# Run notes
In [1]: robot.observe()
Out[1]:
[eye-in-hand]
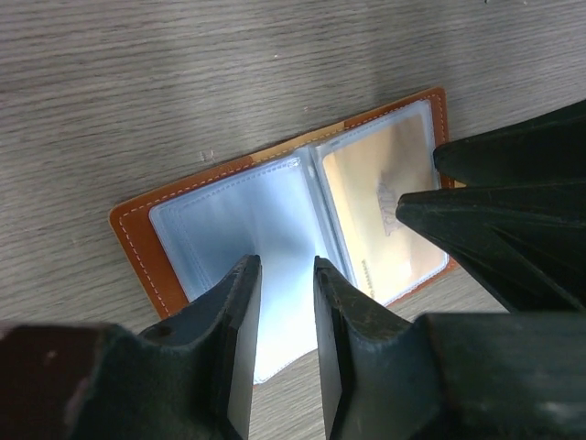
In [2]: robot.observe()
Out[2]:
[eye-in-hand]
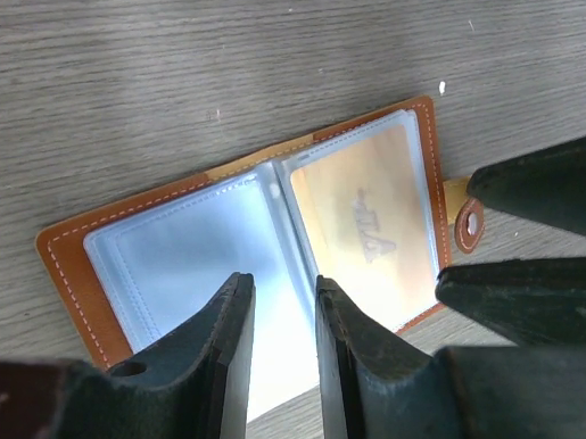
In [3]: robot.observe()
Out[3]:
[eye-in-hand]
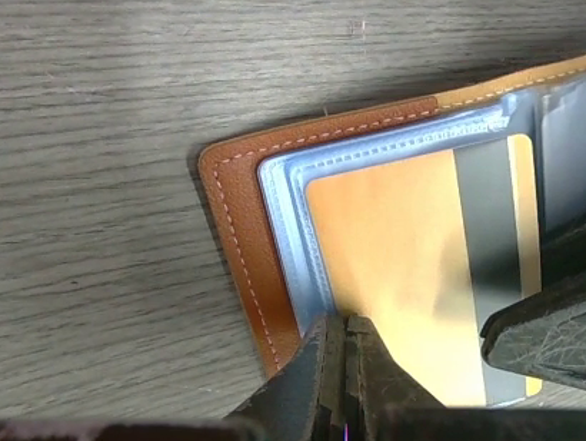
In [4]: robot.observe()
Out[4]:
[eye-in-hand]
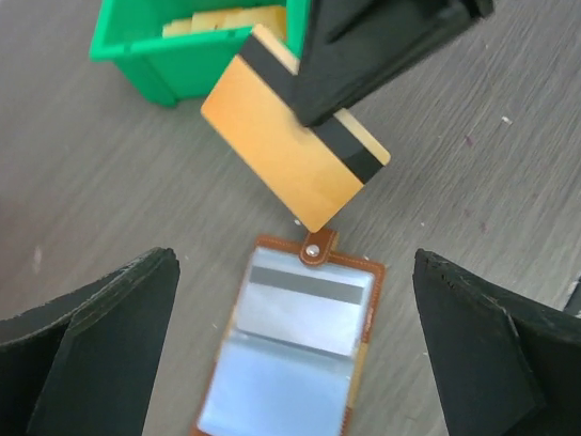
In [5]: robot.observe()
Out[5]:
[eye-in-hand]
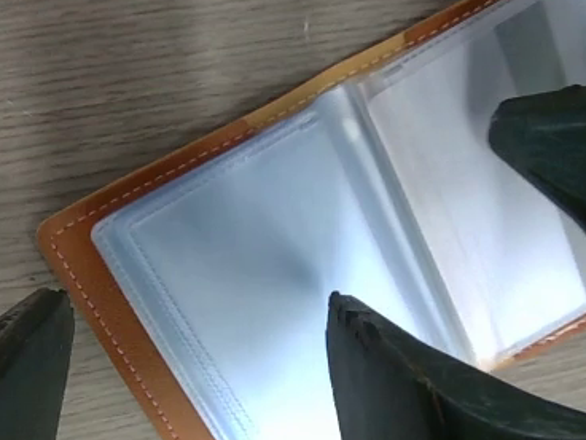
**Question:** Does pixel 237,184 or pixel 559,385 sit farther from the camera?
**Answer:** Pixel 559,385

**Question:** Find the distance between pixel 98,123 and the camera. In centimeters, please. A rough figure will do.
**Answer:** 14 centimetres

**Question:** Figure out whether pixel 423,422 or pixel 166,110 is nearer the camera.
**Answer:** Pixel 423,422

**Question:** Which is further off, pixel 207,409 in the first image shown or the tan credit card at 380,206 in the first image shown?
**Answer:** The tan credit card at 380,206 in the first image shown

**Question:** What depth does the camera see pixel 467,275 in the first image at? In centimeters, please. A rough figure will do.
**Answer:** 22 centimetres

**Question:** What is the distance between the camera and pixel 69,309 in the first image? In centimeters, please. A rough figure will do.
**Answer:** 13 centimetres

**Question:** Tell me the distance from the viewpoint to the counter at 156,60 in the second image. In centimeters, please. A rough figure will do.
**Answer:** 14 centimetres

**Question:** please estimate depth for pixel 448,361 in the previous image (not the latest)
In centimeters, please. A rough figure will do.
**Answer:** 12 centimetres

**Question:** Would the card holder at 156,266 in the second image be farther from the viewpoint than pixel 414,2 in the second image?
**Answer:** No

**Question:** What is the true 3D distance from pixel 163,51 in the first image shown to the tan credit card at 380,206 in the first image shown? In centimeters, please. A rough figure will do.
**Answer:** 11 centimetres

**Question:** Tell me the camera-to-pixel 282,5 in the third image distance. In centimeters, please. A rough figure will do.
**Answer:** 13 centimetres

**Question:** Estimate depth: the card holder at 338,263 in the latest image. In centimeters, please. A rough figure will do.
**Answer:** 16 centimetres

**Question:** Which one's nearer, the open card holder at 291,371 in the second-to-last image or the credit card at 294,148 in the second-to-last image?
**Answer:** The credit card

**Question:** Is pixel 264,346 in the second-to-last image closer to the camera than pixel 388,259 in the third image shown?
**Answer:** No

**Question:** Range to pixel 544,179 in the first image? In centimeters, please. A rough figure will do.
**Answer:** 15 centimetres

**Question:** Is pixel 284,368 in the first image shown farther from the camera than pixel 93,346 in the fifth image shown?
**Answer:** Yes

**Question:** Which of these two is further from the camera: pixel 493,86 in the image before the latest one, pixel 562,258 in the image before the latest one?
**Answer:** Pixel 493,86 in the image before the latest one

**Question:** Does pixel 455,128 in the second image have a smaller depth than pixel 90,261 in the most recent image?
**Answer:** No

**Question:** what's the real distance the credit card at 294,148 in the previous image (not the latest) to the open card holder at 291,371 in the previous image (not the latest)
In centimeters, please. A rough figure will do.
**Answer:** 17 centimetres

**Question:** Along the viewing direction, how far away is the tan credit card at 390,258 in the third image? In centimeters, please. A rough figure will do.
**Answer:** 14 centimetres

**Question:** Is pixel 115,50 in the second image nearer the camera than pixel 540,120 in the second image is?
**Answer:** Yes

